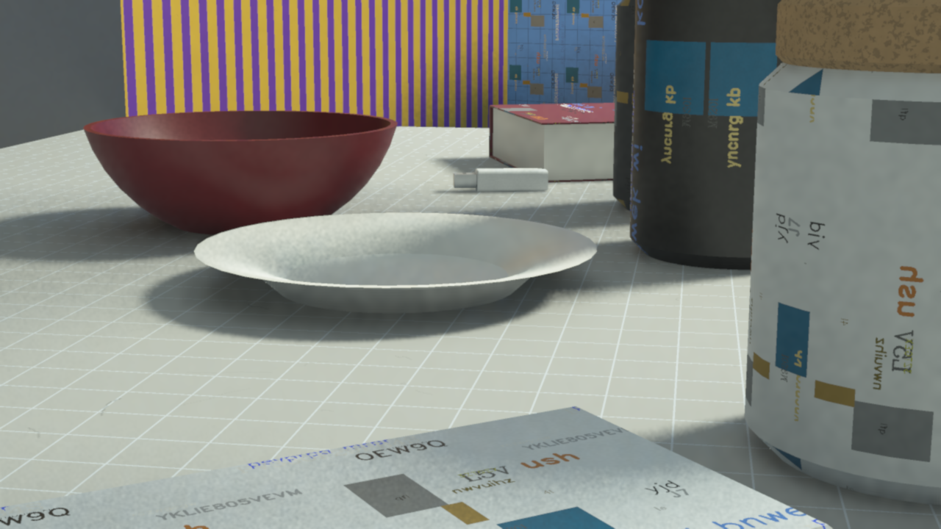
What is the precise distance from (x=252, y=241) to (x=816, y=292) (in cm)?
27.2

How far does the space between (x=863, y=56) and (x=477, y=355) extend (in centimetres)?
16.1

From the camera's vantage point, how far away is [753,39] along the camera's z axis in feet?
1.627

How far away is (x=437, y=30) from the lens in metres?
4.112

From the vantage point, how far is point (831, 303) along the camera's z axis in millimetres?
282

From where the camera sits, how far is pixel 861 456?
28.2 cm

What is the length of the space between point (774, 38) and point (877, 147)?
0.236 m

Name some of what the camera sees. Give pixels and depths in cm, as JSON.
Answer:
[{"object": "plug", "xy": [503, 180], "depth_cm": 71.3}, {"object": "plate", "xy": [395, 258], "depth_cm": 51.8}]

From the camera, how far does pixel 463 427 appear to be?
25.4 cm

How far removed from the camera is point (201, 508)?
8.45 inches

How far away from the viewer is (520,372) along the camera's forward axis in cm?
38.1

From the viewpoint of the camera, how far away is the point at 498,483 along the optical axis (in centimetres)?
22.6

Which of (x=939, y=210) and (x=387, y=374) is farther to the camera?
(x=387, y=374)

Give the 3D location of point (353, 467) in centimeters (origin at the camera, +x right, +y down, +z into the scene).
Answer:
(-2.0, 3.5, 23.3)

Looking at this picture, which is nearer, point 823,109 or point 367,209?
point 823,109

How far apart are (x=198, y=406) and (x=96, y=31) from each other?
0.755 m

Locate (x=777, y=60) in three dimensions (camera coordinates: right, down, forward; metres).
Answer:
(0.112, -0.075, 0.498)

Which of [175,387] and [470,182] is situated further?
[470,182]
